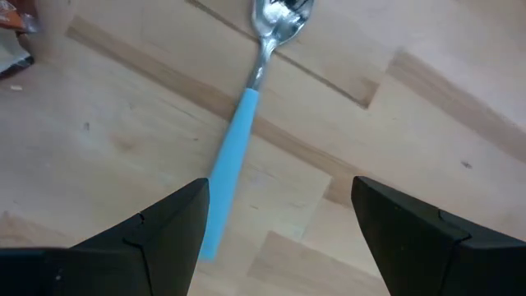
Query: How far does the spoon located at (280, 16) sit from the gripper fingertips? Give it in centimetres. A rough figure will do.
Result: 9
